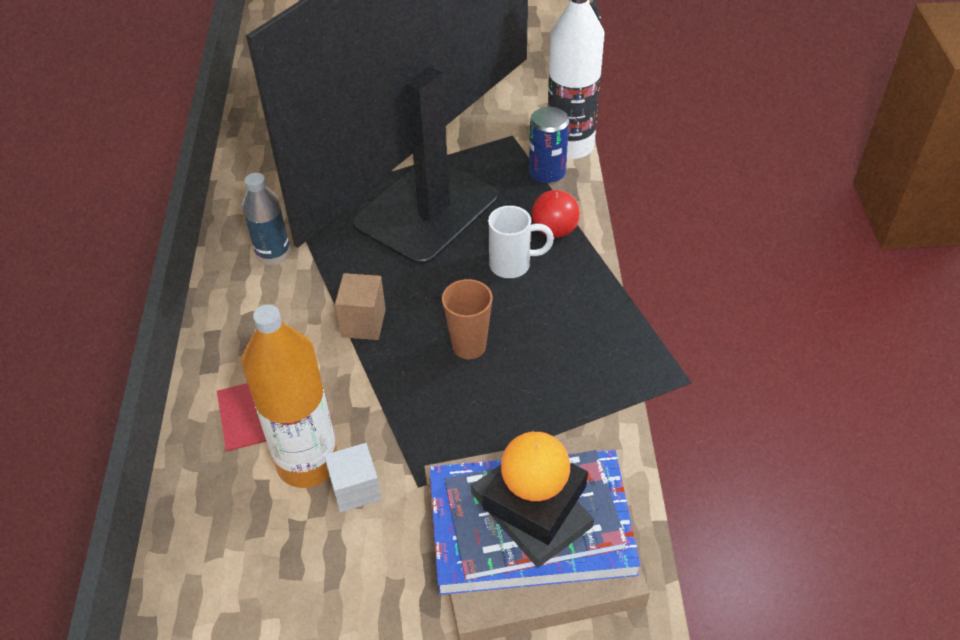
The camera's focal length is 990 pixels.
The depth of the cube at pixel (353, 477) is 130 cm.
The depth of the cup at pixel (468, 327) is 142 cm.
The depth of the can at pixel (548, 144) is 167 cm.
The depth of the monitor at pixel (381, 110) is 146 cm.
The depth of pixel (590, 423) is 141 cm.
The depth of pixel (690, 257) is 246 cm.
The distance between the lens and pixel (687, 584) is 190 cm.
